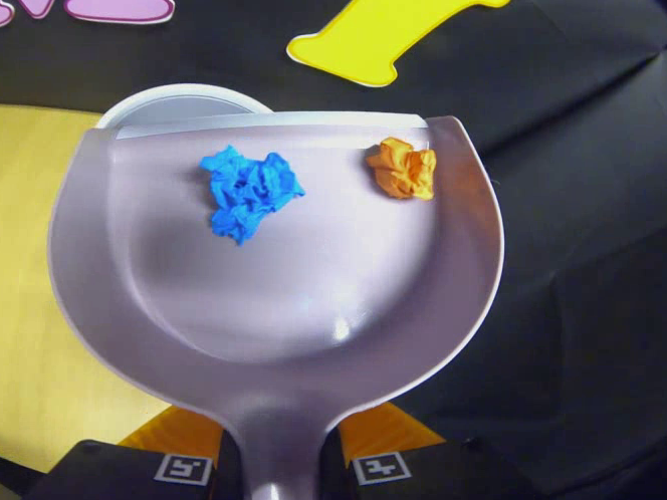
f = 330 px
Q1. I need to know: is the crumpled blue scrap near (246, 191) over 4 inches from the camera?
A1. yes

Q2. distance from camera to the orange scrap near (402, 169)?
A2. 6.4 inches

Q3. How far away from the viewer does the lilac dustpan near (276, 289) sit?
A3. 6.1 inches

